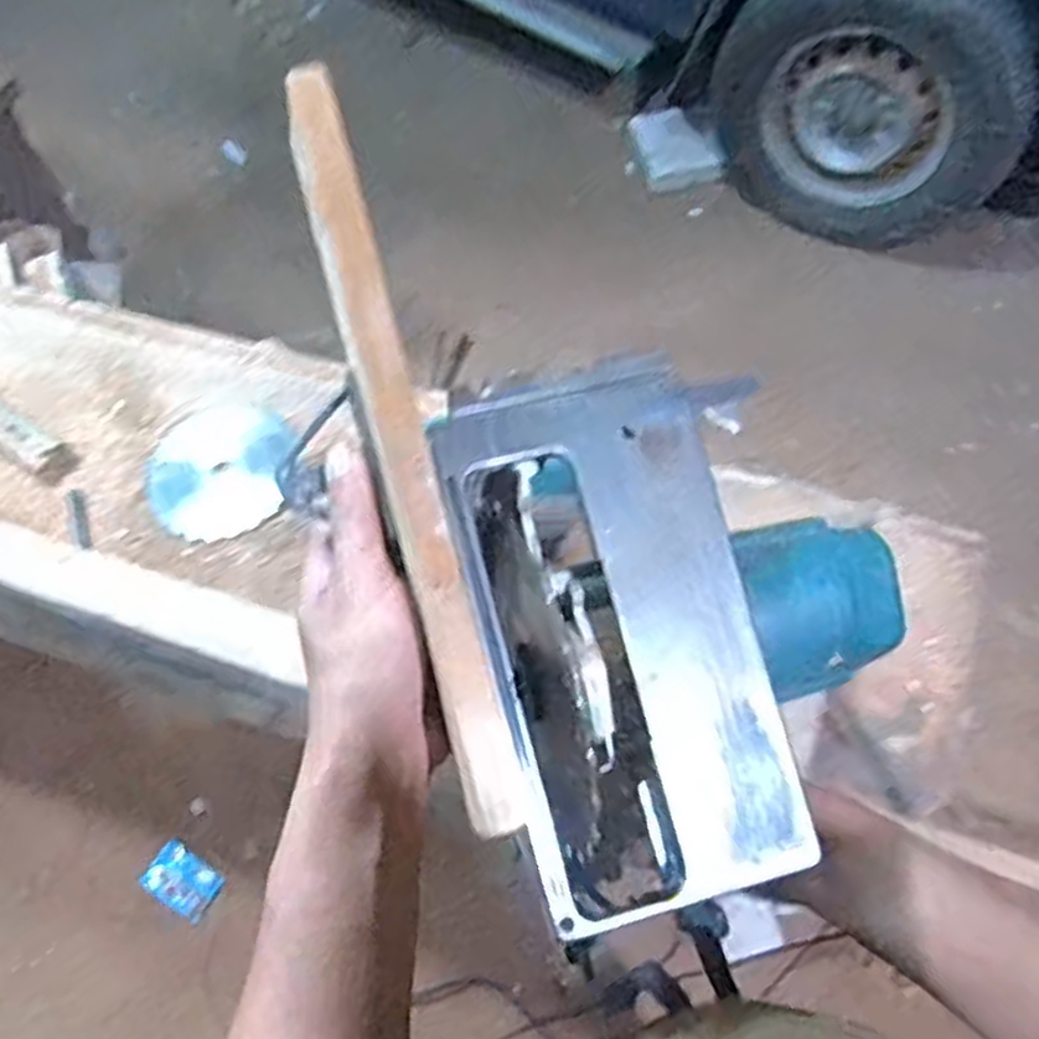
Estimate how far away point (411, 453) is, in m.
0.358
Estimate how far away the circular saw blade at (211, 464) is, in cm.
97.5
